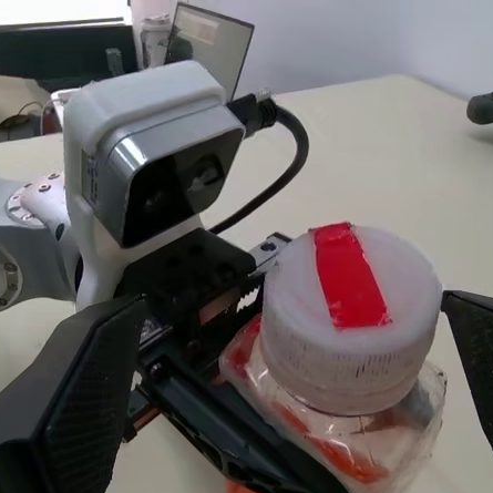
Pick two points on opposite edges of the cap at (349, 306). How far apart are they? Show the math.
Real size ~ 4.6 cm
Edges: (329, 411), (365, 229)
Size in the image = sqrt((365 - 329)**2 + (411 - 229)**2) = 186 px
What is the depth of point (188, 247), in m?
0.168
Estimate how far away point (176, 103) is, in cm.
12.1
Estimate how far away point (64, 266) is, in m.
0.210
